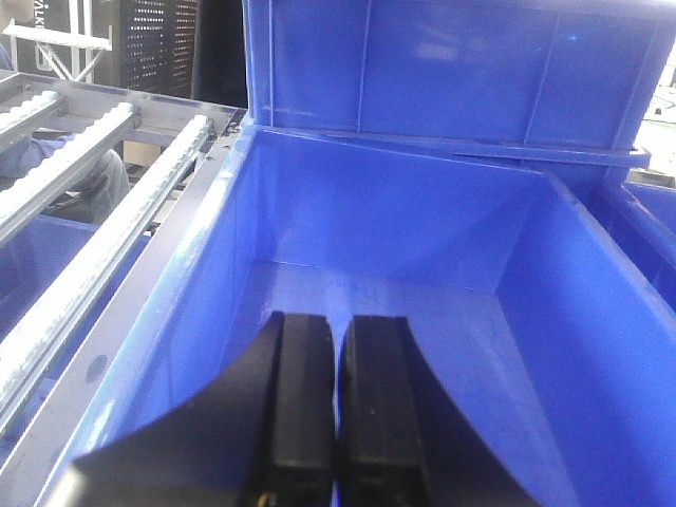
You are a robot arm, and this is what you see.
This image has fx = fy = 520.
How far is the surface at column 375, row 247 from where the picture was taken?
0.63 meters.
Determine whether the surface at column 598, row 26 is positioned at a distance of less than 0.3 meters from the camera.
No.
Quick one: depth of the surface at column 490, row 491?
0.07 meters.
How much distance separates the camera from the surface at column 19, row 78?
1.05 meters.
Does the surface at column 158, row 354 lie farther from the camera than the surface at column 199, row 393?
Yes.
